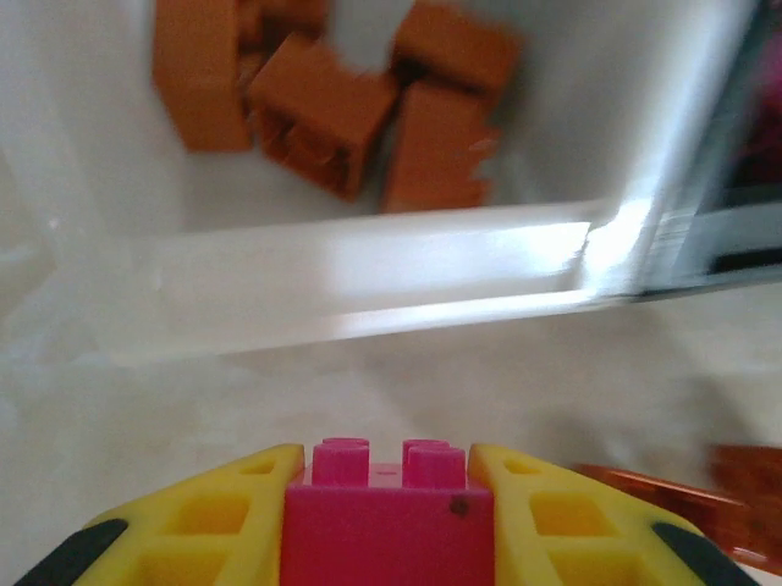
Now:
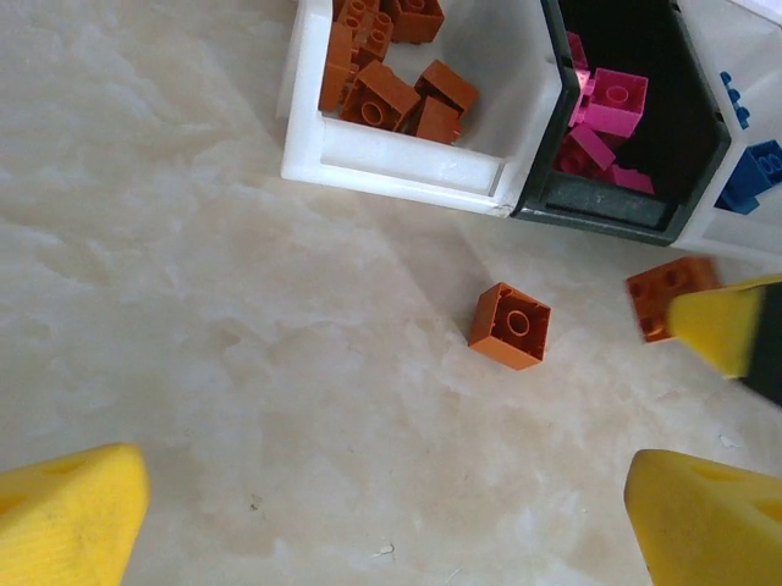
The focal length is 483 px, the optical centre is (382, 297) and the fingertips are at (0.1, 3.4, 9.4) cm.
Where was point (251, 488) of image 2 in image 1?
out of view
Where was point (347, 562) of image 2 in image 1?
out of view
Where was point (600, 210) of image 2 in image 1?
out of view
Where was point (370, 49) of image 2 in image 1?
[288, 11]
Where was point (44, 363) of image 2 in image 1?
out of view
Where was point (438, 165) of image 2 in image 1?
[450, 257]
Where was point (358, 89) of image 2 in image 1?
[270, 113]
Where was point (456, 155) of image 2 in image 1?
[487, 226]
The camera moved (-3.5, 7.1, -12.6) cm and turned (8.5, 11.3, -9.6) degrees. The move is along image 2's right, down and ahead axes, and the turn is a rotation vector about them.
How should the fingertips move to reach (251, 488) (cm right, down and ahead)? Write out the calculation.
In image 1: out of view, so can't triangulate
Depth ≈ 18.5 cm
Right of the camera = (x - centre x) * depth / focal length = (251 - 382) * 18.5 / 483 = -5.0 cm
Down from the camera = (y - centre y) * depth / focal length = (488 - 297) * 18.5 / 483 = 7.3 cm
From the fingertips = (right, down, depth) - fingertips = (-5.0, 7.3, 18.5) - (0.1, 3.4, 9.4) = (-5.1, 3.9, 9.1) cm
Between the fingers? no
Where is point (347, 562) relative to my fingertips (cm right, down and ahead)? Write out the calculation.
In image 1: out of view, so can't triangulate
Depth ≈ 18.8 cm
Right of the camera = (x - centre x) * depth / focal length = (347 - 382) * 18.8 / 483 = -1.4 cm
Down from the camera = (y - centre y) * depth / focal length = (562 - 297) * 18.8 / 483 = 10.3 cm
From the fingertips = (right, down, depth) - fingertips = (-1.4, 10.3, 18.8) - (0.1, 3.4, 9.4) = (-1.5, 6.9, 9.4) cm
Between the fingers? no
